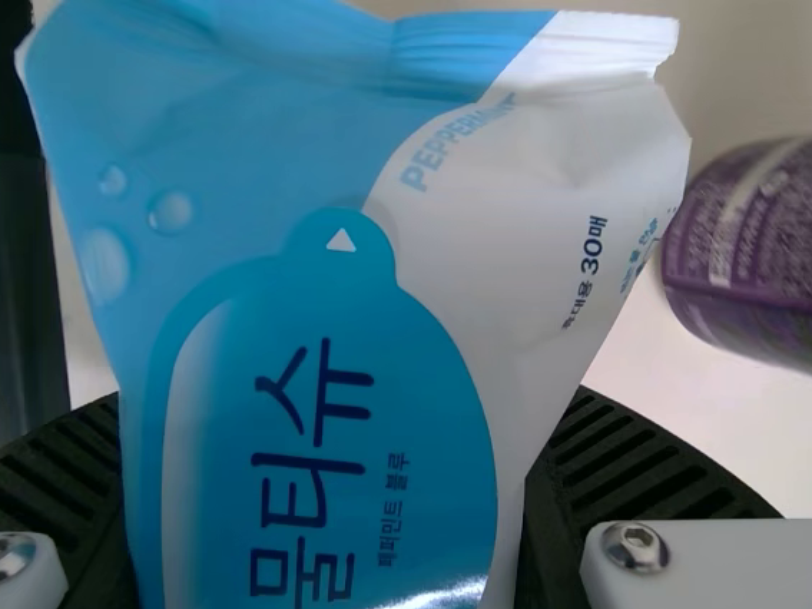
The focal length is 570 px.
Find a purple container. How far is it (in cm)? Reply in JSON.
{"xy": [771, 251], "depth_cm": 11.4}
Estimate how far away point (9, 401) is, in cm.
13.3
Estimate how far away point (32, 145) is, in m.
0.122
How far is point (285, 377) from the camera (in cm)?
6.6
